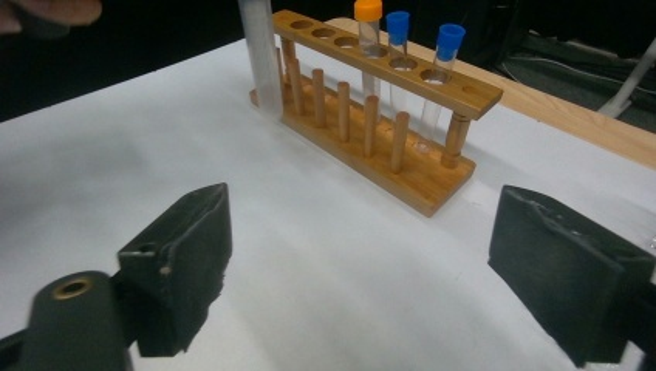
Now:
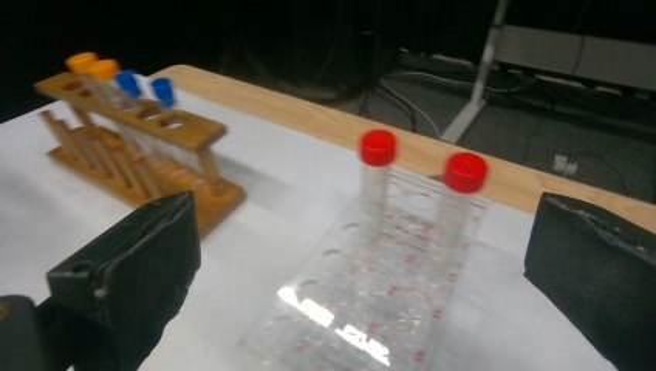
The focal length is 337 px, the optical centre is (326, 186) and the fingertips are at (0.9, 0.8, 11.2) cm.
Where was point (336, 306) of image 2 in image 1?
out of view
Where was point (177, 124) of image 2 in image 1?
[436, 81]
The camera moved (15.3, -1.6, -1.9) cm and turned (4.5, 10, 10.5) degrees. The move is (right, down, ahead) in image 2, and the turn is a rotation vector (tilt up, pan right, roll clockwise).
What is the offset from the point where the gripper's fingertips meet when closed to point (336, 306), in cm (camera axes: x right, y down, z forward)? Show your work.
Match in image 1: out of view, so can't triangulate
Estimated depth ≈ 17.4 cm
Right of the camera = (x - centre x) × depth / focal length = (336 - 326) × 17.4 / 337 = 0.5 cm
Down from the camera = (y - centre y) × depth / focal length = (306 - 186) × 17.4 / 337 = 6.2 cm
From the fingertips = (right, down, depth) - fingertips = (0.5, 6.2, 17.4) - (0.9, 0.8, 11.2) = (-0.4, 5.4, 6.2) cm
Between the fingers? no
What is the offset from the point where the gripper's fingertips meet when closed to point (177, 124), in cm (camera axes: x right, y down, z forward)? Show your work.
Match in image 1: (436, 81)
Lens distortion: small
Corrected for the turn = (436, 81) rotated by (-4.5, -10, -10.5) degrees = (355, 101)
Parallax in x = 355 - 177 = 178 px
Pixels from centre = 355 - 326 = 29 px
Depth = (focal length × move right - pixels from centre × move ahead) / parallax = (337 × 15.3 - 29 × (-1.9)) / 178 = (5156.1 - (-55.1)) / 178 = 5211.2 / 178 = 29.3 cm
Right of the camera = (x - centre x) × depth / focal length = (177 - 326) × 29.3 / 337 = -13.0 cm
Down from the camera = (y - centre y) × depth / focal length = (124 - 186) × 29.3 / 337 = -5.4 cm
From the fingertips = (right, down, depth) - fingertips = (-13.0, -5.4, 29.3) - (0.9, 0.8, 11.2) = (-13.9, -6.2, 18.1) cm
Between the fingers? no
